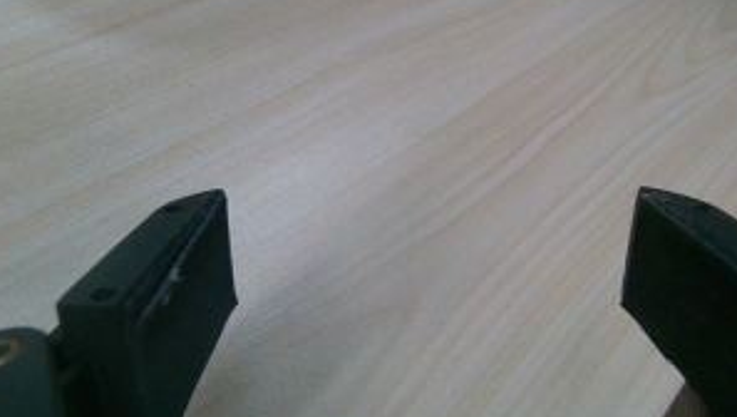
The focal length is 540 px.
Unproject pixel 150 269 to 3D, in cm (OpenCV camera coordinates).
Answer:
(-2.9, 0.8, 7.2)

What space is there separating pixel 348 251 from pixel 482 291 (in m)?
0.041

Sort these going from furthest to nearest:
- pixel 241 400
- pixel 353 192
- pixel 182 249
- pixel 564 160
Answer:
1. pixel 564 160
2. pixel 353 192
3. pixel 241 400
4. pixel 182 249

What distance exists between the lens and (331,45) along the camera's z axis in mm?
184

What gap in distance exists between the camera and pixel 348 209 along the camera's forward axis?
15.7 centimetres

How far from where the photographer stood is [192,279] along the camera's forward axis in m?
0.082

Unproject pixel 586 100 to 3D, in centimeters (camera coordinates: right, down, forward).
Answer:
(8.5, -4.2, 20.6)

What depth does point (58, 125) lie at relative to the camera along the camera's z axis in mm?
146

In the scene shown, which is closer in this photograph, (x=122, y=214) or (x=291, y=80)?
(x=122, y=214)

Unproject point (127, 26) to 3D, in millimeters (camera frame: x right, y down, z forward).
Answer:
(-75, -57, 166)

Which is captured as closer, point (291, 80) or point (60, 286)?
point (60, 286)

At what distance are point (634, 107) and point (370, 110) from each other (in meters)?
0.111

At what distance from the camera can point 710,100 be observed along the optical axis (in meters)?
0.226

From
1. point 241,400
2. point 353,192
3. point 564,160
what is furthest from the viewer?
point 564,160

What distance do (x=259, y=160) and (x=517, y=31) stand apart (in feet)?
0.401

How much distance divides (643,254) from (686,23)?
21.4cm

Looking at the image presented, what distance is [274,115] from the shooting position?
0.165m

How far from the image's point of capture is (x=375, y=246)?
0.507ft

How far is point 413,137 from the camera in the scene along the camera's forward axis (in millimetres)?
175

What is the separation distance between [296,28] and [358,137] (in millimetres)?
47

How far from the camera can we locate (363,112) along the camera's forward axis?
0.174 meters

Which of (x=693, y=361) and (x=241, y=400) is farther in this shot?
(x=241, y=400)

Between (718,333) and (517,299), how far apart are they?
8.6cm
